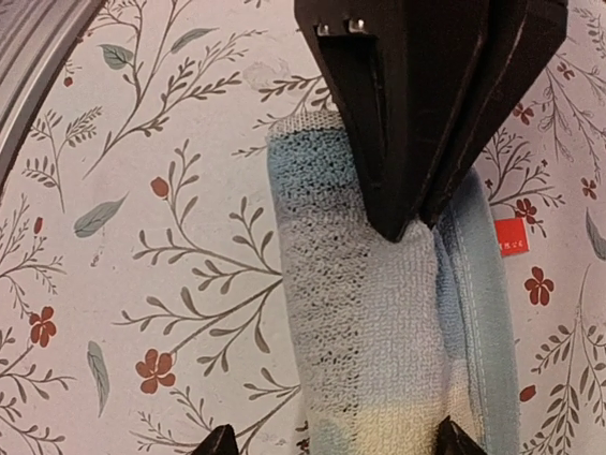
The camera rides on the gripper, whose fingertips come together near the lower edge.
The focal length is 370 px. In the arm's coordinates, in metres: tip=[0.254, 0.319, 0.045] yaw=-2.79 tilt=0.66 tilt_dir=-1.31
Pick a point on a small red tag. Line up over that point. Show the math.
Small red tag: pixel (511, 230)
Spot straight below the gripper: (334, 442)
Gap right in the image ≈ 0.084 m
Gap up in the image ≈ 0.072 m
Image right, in the arm's axes = (cos(yaw), sin(yaw)) = (cos(-2.79), sin(-2.79)) = (-0.939, -0.344)
Image up, in the arm's axes = (-sin(yaw), cos(yaw)) = (0.344, -0.939)
Move = gap right × image right + gap up × image up = 0.084 × (-0.939, -0.344) + 0.072 × (0.344, -0.939) = (-0.054, -0.097) m
Target = tip + move = (0.254, 0.319) + (-0.054, -0.097) = (0.200, 0.222) m
Distance to move = √((-0.054)² + (-0.097)²) = 0.111 m
Lined up before moving (within 0.02 m)? 0.111 ≥ 0.02, so no
